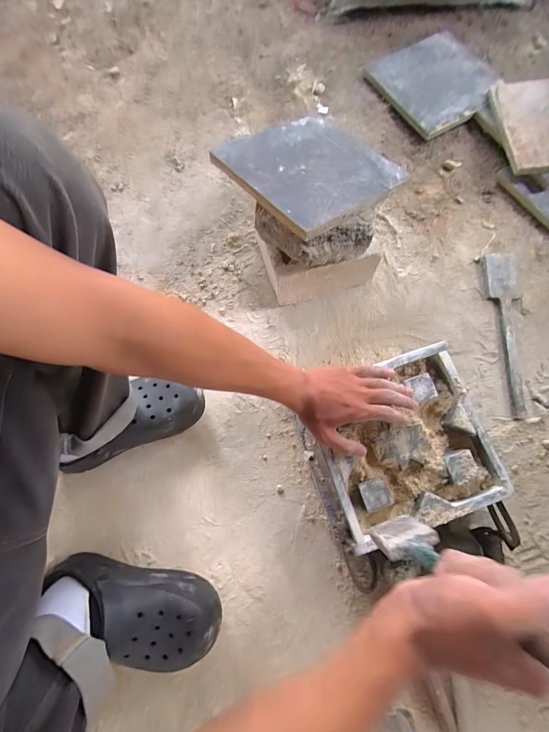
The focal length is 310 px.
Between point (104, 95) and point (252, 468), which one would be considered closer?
point (252, 468)

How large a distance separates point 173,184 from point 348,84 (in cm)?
51.7

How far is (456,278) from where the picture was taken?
0.631 meters

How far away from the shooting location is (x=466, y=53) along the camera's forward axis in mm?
777

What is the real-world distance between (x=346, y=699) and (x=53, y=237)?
364mm

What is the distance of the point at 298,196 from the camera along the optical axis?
0.474 meters

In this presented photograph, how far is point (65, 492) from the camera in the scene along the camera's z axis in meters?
0.547

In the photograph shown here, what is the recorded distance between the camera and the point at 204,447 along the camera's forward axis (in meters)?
0.564

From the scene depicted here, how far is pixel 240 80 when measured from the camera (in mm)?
795

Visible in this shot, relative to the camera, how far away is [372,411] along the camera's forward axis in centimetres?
39.8

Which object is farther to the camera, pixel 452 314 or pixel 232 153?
pixel 452 314

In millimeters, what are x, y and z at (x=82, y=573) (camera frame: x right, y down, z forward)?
(-282, 305, 459)

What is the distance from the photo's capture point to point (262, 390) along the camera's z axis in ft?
1.120

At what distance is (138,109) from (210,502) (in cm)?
93.6

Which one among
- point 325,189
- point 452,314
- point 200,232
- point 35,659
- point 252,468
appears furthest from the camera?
point 200,232

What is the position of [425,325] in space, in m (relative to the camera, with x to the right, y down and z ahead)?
(0.298, -0.080, 0.612)

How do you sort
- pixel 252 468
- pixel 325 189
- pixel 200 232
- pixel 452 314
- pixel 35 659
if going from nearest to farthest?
pixel 35 659 < pixel 325 189 < pixel 252 468 < pixel 452 314 < pixel 200 232

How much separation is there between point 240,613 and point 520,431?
0.571 metres

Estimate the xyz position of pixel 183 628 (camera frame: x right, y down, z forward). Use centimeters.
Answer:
(-12.6, 36.2, 42.9)

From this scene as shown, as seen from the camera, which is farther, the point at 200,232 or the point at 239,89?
the point at 239,89

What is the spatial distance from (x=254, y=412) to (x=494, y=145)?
2.651ft

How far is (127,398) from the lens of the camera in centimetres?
45.2

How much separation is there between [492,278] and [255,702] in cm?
72.4
